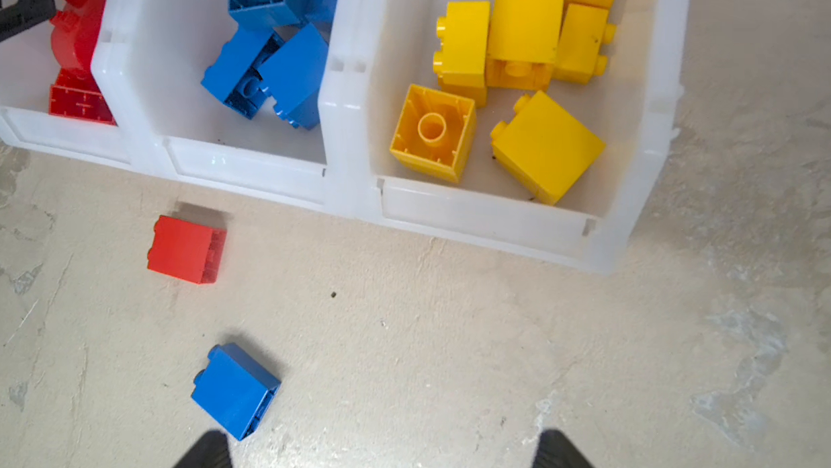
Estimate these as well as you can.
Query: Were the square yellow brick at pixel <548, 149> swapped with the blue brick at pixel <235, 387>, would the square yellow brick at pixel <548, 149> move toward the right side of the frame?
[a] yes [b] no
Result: [b]
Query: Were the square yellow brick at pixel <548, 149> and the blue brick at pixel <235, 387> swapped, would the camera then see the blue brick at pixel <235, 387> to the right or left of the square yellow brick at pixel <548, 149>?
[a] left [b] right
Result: [b]
